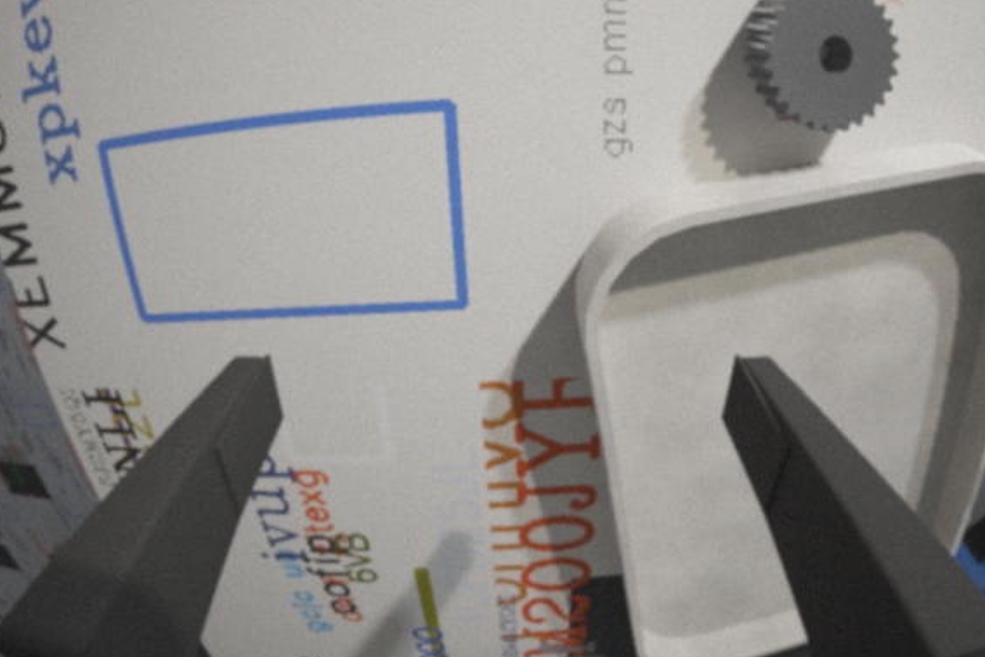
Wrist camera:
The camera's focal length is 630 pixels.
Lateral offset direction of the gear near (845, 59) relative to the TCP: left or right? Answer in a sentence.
Relative to the end effector, the gear near (845, 59) falls on the right.
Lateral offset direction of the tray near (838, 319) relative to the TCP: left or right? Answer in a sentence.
Relative to the end effector, the tray near (838, 319) falls on the right.
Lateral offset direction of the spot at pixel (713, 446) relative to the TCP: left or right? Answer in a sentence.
Relative to the end effector, the spot at pixel (713, 446) falls on the right.
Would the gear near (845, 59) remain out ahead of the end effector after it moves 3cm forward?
Yes.
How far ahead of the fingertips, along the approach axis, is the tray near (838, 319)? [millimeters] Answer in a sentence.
Moving straight along its axis, the tool tip reaches the level of the tray near (838, 319) after 67mm.
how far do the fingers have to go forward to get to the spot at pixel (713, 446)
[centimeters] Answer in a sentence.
The remaining forward travel before the fingers are even with the spot at pixel (713, 446) is 6.6cm.
